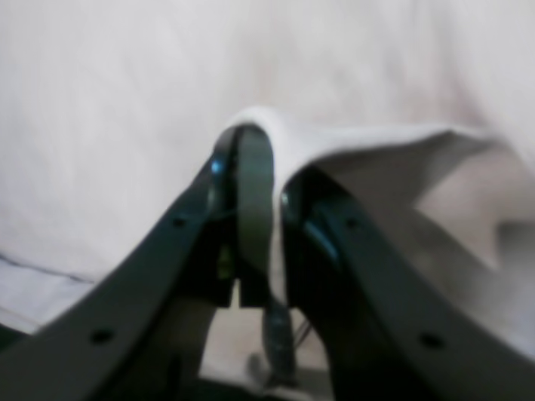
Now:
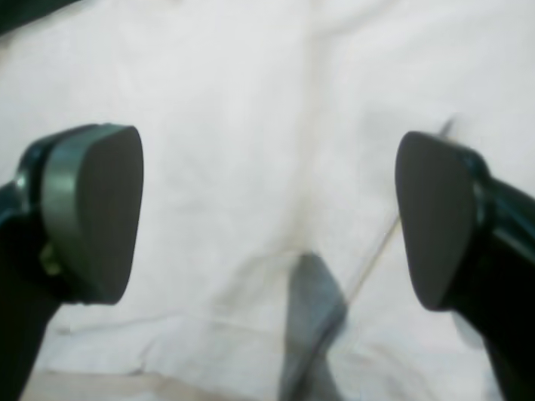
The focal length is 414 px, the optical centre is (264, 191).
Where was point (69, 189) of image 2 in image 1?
moved
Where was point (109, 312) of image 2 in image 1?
[77, 129]
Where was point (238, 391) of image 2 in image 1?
hidden
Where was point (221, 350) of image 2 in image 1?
[190, 141]
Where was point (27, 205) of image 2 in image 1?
on the gripper
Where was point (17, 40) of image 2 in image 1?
out of view
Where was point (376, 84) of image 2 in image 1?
out of view
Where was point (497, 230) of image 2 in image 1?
on the gripper
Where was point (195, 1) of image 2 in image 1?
out of view
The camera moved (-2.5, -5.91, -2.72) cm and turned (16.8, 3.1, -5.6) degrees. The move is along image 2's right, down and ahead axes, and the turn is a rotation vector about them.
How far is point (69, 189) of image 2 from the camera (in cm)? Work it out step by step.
In image 1: it moved, so can't triangulate
Depth by eye ≈ 7.2 cm
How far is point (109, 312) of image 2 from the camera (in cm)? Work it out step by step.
In image 1: (77, 129)
Lens distortion: small
Corrected for the turn = (77, 129) rotated by (-16.8, -3.1, 5.6) degrees = (52, 232)
Parallax in y = 232 - 312 = -80 px
Pixels from centre = 232 - 191 = 41 px
Depth = (focal length · move down - pixels from centre · move ahead) / parallax = (414 · (-5.91) - 41 · (-2.72)) / (-80) = (-2446.74 - (-111.52)) / (-80) = -2335.22 / (-80) = 29.2 cm
